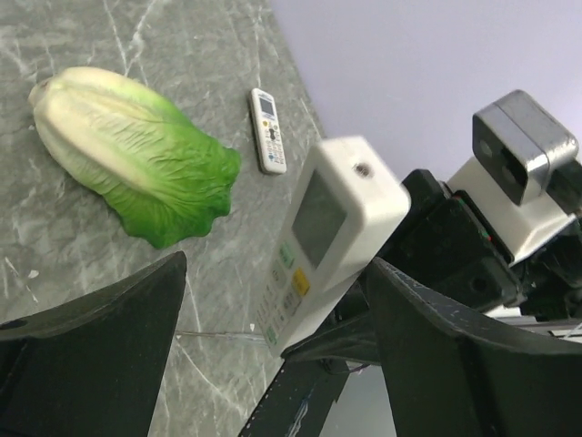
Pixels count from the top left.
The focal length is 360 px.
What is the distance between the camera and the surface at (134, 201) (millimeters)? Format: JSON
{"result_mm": 302}

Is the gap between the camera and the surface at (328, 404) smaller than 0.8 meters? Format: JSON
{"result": true}

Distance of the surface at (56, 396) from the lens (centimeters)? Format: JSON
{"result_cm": 6.8}

